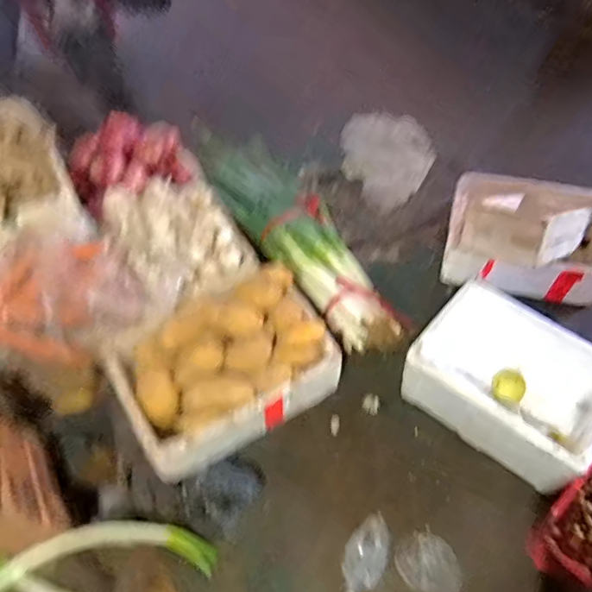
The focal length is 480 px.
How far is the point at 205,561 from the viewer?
102.8cm

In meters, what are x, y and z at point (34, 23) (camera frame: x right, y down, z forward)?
(-0.905, -0.946, 1.971)

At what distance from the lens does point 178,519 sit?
1096mm

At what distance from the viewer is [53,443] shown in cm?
110.7

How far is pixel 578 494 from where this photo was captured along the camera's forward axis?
901 millimetres

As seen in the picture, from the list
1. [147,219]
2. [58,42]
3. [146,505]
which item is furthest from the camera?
[58,42]

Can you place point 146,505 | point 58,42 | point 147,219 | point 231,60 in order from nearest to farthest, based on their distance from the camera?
point 146,505 < point 147,219 < point 58,42 < point 231,60

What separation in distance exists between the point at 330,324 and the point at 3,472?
78.0 cm

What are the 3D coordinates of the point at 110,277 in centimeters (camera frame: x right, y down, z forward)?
(-38.2, -3.2, 107.8)

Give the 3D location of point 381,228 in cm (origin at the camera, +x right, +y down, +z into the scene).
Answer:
(30.5, -23.2, 170.9)

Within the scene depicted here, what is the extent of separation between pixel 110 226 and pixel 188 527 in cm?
73.4

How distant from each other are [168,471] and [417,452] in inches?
23.56

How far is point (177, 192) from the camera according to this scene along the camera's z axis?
1.29 meters

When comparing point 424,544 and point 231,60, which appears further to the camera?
point 231,60

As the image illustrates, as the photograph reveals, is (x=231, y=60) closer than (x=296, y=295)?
No

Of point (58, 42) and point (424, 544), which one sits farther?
point (58, 42)

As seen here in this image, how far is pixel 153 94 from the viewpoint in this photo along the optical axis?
222.8 centimetres

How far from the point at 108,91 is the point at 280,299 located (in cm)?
151.2

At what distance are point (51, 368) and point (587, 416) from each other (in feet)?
4.24

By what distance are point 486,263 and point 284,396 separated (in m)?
0.67

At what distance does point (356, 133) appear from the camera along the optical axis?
6.953 feet

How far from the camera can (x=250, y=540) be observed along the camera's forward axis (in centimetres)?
103.9

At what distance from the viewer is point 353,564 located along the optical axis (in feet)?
3.22
